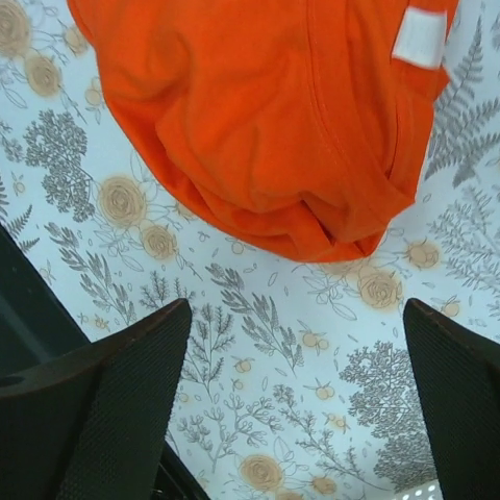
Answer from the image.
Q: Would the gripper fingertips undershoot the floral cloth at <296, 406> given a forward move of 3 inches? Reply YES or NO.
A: NO
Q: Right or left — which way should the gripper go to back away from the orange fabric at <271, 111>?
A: right
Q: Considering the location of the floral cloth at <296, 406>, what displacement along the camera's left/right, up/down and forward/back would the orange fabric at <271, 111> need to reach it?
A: right: 0.5 inches; down: 7.9 inches; forward: 4.7 inches
